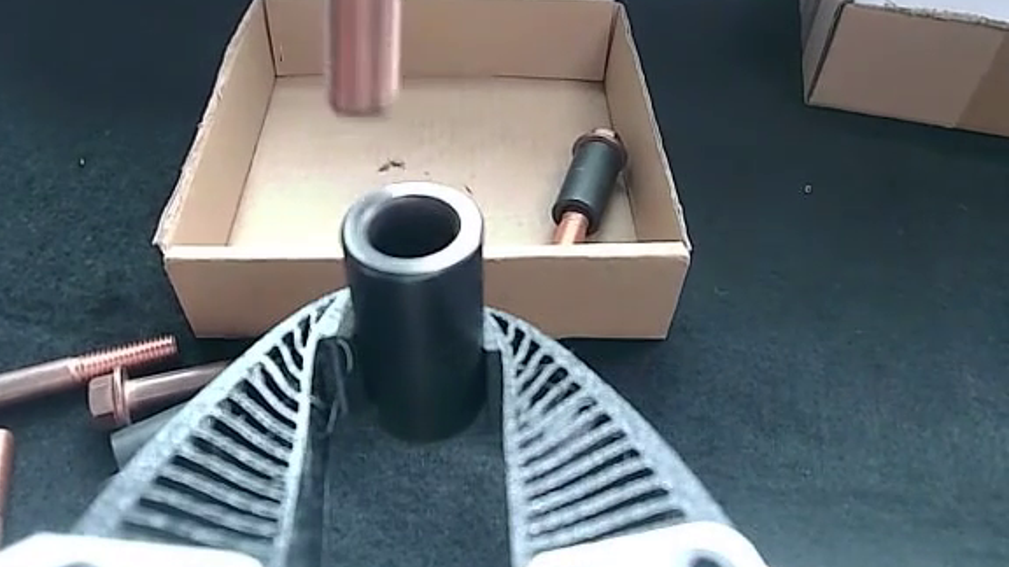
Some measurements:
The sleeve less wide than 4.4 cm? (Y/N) Y
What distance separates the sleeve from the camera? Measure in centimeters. 11.5
